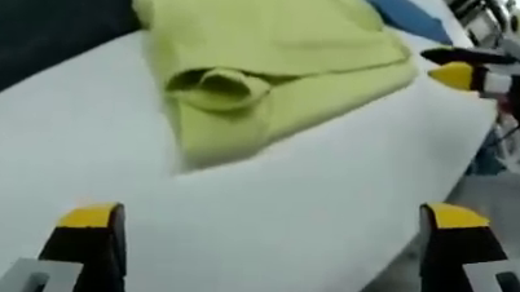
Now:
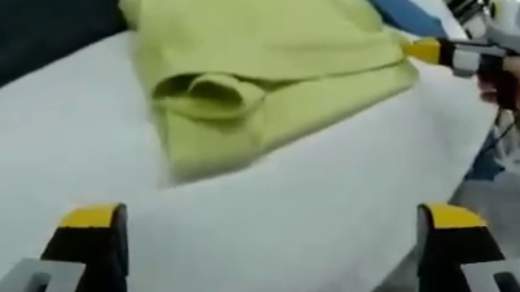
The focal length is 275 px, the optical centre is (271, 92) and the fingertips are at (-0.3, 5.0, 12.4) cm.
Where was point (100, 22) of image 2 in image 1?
[114, 22]
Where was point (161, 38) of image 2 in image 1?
[172, 36]
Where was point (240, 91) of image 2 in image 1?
[247, 84]
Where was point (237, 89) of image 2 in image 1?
[244, 83]
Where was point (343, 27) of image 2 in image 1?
[345, 27]
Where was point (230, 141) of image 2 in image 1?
[239, 130]
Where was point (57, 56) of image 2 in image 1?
[72, 54]
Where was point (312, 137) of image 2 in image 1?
[316, 129]
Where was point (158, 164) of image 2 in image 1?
[170, 152]
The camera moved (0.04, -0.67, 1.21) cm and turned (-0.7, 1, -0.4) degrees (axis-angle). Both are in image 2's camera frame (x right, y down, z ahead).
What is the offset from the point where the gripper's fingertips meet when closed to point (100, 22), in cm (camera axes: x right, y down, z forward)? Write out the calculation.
In image 1: (114, 22)
Lens distortion: too large to triangulate
Estimated depth ≈ 16.2 cm
Right of the camera ≈ -12.1 cm
Down from the camera ≈ -4.9 cm
From the fingertips = (right, down, depth) − fingertips = (-12.1, -4.9, 16.2) − (-0.3, 5.0, 12.4) = (-11.8, -9.9, 3.8) cm
Would closing now pinch that exact spot? no
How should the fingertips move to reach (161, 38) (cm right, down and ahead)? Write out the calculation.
In image 1: (172, 36)
Lens distortion: small
Without the rotation = (172, 36) rotated by (0.7, -1, 0.4) degrees = (167, 31)
Disparity in y = 31 − 38 = -7 px, too small to triangulate
Estimated depth ≈ 17.6 cm
Right of the camera ≈ -7.6 cm
Down from the camera ≈ -3.7 cm
From the fingertips = (right, down, depth) − fingertips = (-7.6, -3.7, 17.6) − (-0.3, 5.0, 12.4) = (-7.3, -8.7, 5.2) cm
Would closing now pinch that exact spot? no
